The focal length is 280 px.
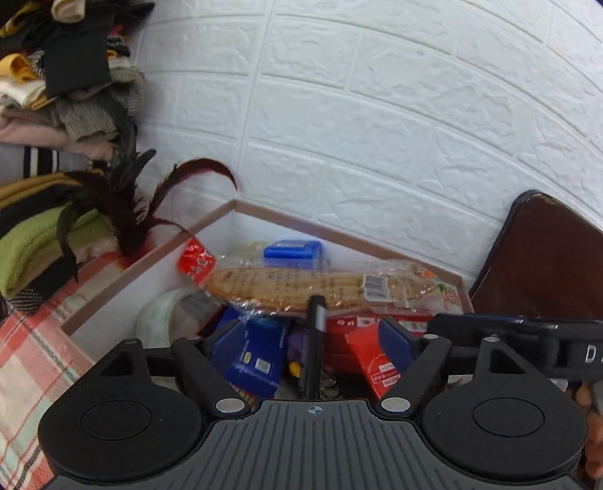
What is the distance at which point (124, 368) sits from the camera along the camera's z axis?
2.81 inches

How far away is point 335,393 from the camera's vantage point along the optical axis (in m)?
0.206

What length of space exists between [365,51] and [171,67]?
0.245 meters

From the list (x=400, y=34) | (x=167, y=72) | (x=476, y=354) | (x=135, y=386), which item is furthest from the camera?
(x=167, y=72)

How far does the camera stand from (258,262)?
285mm

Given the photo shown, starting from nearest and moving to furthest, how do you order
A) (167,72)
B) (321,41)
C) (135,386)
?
(135,386) < (321,41) < (167,72)

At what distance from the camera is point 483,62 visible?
19.9 centimetres

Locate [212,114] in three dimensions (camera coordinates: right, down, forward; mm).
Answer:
(-122, -171, 296)

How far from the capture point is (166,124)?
0.312 metres

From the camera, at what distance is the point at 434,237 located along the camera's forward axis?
0.308 metres

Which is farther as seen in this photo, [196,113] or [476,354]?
[196,113]

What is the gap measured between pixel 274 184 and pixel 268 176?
11mm

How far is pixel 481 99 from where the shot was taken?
0.221 metres

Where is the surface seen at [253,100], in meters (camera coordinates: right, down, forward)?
(-0.068, -0.176, 0.280)

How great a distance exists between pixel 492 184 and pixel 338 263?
21.0 centimetres

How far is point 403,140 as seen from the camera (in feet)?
0.873

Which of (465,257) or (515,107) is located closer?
(515,107)

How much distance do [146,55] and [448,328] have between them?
1.505 ft

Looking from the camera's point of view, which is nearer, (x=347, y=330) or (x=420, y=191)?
(x=347, y=330)

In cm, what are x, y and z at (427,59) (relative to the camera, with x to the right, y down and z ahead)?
(11.6, -19.8, 21.7)

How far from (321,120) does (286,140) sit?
4.6cm

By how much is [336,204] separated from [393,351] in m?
0.225

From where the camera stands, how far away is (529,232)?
25.6cm
